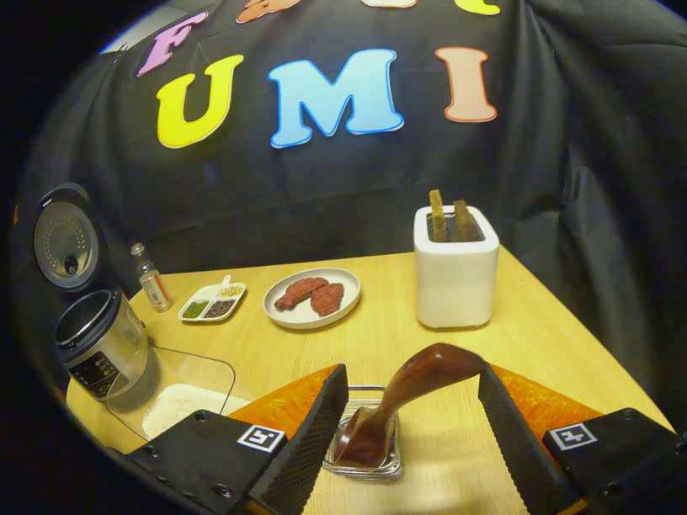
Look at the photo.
Q1. distance camera point (347, 117)
In centimetres, please. Answer in a sentence.
A1. The distance from the camera to point (347, 117) is 65.8 centimeters.

Q2. How far away from the viewer does the white square chopstick holder at pixel (455, 277) sit (centimetres)? Answer in a sentence.
A2. In camera coordinates, the white square chopstick holder at pixel (455, 277) has a depth of 35.0 centimeters.

Q3. Which is the more faraway one, point (210, 143) or point (406, 347)? Answer in a sentence.
A3. Between point (210, 143) and point (406, 347), the greater distance from the camera belongs to point (210, 143).

Q4. camera distance: point (531, 363) less than point (611, 150)?
A4. Yes.

